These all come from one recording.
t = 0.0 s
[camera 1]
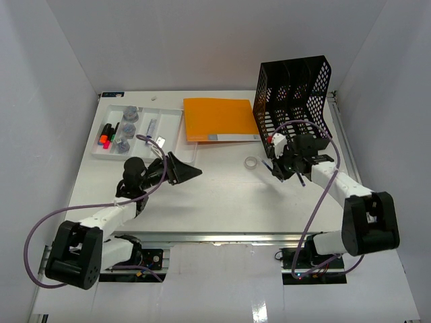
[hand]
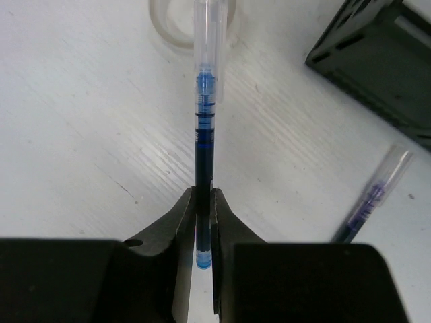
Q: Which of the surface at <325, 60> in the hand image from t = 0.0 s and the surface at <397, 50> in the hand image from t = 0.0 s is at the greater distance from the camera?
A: In terms of distance to the camera, between the surface at <325, 60> in the hand image from t = 0.0 s and the surface at <397, 50> in the hand image from t = 0.0 s the larger belongs to the surface at <325, 60> in the hand image from t = 0.0 s.
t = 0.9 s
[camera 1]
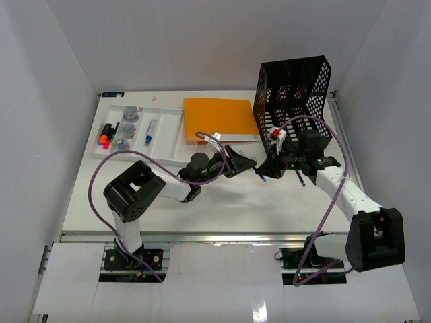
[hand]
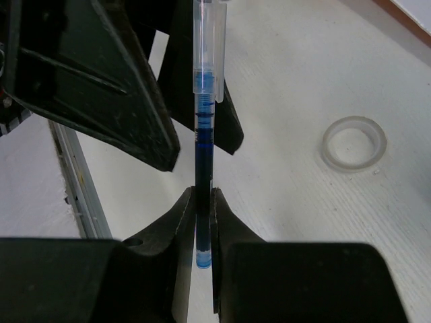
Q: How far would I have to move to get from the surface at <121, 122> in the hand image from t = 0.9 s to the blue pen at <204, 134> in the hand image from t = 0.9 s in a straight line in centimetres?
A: Going straight from the surface at <121, 122> in the hand image from t = 0.9 s to the blue pen at <204, 134> in the hand image from t = 0.9 s covers 4 cm.
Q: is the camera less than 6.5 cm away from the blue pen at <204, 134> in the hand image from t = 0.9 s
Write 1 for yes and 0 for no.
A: 0
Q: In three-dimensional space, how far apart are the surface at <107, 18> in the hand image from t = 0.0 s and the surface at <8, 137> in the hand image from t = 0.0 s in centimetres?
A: A string stretched from the surface at <107, 18> in the hand image from t = 0.0 s to the surface at <8, 137> in the hand image from t = 0.0 s would measure 11 cm.
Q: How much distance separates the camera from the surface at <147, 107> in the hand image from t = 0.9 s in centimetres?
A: From the lens, the surface at <147, 107> in the hand image from t = 0.9 s is about 10 cm away.
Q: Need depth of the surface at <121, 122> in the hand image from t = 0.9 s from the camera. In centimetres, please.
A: The range from the camera to the surface at <121, 122> in the hand image from t = 0.9 s is 11 cm.
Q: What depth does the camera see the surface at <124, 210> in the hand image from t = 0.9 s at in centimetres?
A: The range from the camera to the surface at <124, 210> in the hand image from t = 0.9 s is 32 cm.
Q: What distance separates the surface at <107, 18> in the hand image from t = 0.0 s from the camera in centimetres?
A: Seen from the camera, the surface at <107, 18> in the hand image from t = 0.0 s lies at a depth of 17 cm.
